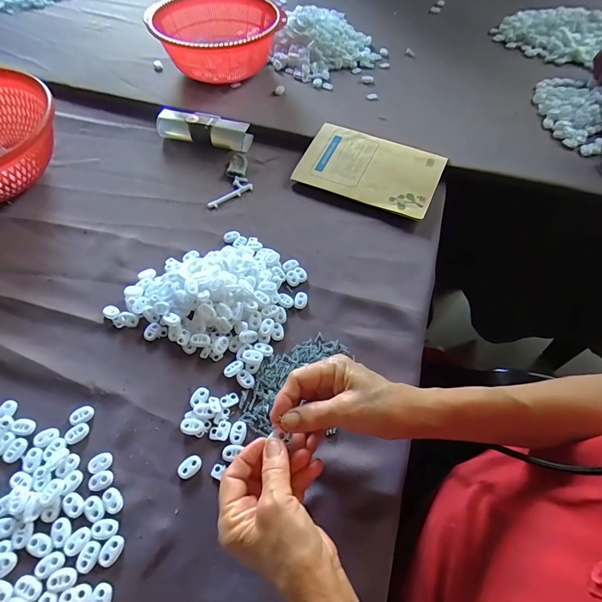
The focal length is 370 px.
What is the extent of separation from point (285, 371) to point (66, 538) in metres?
0.241

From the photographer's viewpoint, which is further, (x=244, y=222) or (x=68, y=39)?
(x=68, y=39)

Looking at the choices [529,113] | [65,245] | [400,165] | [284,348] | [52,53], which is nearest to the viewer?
[284,348]

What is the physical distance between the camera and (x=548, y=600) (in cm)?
23.2

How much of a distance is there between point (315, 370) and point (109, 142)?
580 millimetres

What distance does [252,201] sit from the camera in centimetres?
56.6

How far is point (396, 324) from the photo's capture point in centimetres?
44.5

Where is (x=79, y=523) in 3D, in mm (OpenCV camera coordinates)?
(-196, 197, 329)

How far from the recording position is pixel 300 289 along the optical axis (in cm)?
47.1

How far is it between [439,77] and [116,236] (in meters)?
0.688

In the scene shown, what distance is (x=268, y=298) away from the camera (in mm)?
442

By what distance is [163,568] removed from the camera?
0.313 meters

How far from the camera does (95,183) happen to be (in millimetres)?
584

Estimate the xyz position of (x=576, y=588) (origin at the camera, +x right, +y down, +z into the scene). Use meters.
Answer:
(0.166, 0.173, 0.223)

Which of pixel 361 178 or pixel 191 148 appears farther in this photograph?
pixel 191 148

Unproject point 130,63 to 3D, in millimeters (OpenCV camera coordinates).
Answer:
(-353, -491, 767)

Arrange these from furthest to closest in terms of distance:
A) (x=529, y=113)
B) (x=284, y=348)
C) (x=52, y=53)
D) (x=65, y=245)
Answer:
(x=52, y=53) → (x=529, y=113) → (x=65, y=245) → (x=284, y=348)

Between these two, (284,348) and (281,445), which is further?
(284,348)

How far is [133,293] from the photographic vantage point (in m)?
0.449

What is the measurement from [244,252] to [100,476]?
0.947 feet

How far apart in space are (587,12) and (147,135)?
1060 mm

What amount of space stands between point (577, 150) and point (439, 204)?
298mm

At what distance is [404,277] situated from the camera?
1.594 ft
